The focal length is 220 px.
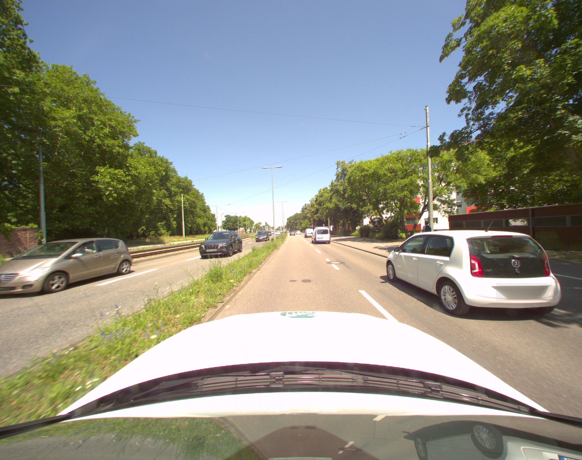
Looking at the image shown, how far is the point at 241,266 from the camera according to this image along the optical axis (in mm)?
8335

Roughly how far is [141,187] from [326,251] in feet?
86.7

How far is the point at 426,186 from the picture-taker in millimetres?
17864

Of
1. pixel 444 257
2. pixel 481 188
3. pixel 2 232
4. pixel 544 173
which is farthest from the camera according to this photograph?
pixel 481 188

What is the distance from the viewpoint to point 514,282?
3089 mm

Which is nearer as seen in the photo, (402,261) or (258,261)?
(402,261)

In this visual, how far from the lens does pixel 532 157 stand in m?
9.59

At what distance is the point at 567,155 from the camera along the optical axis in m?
8.54

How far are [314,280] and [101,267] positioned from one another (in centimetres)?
778

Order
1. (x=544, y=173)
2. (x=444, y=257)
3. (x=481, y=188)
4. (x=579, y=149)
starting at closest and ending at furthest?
(x=444, y=257), (x=579, y=149), (x=544, y=173), (x=481, y=188)

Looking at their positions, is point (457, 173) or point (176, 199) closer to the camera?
point (457, 173)

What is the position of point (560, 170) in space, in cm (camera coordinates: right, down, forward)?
(1227, -267, 1008)

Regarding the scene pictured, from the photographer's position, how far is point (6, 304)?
17.2ft

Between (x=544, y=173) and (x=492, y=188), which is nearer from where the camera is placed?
(x=544, y=173)

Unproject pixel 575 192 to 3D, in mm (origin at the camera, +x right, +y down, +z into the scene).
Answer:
(10697, -1373, 8298)

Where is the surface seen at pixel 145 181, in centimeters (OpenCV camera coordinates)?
(-1884, -587, 2737)

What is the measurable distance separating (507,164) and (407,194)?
705 cm

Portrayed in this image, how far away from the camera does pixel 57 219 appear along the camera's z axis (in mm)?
23769

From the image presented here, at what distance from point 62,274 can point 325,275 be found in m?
8.34

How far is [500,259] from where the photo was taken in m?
3.14

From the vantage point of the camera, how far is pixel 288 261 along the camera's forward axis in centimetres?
1061

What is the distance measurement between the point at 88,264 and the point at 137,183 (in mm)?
24454

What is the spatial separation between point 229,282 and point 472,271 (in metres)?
5.04
